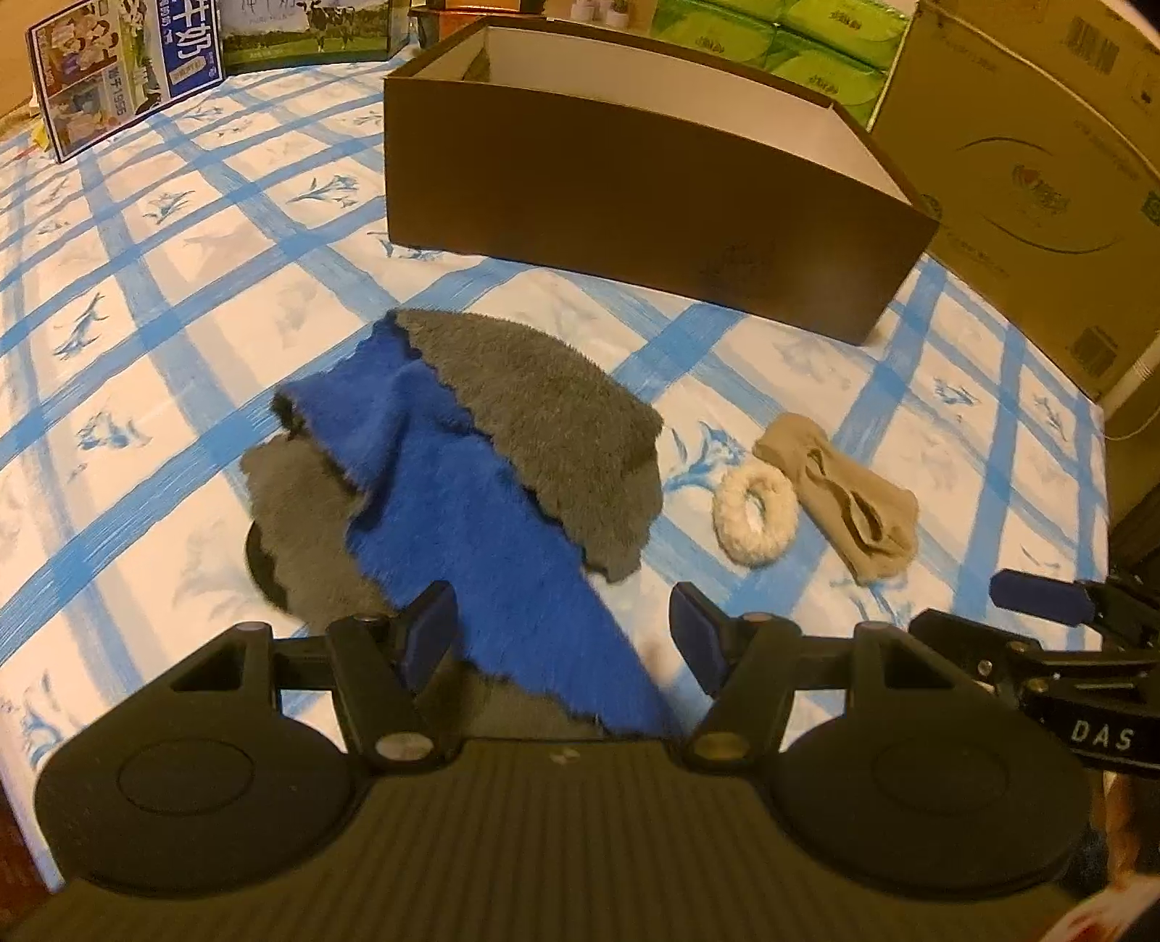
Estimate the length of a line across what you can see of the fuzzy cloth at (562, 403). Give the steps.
Real size ≈ 5.4 cm
Edge pixels: (500, 454), (603, 372)
Size in pixels = sqrt((603 - 500)^2 + (454 - 372)^2) = 132 px
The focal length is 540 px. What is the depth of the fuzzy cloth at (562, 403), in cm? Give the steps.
Distance from the camera = focal length * real size / size in pixels = 540 * 5.4 / 132 = 22.1 cm
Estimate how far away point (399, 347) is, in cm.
24.9
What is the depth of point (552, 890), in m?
0.039
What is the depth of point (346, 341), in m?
0.276
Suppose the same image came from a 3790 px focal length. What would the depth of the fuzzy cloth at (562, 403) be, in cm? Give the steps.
Distance from the camera = focal length * real size / size in pixels = 3790 * 5.4 / 132 = 155.0 cm
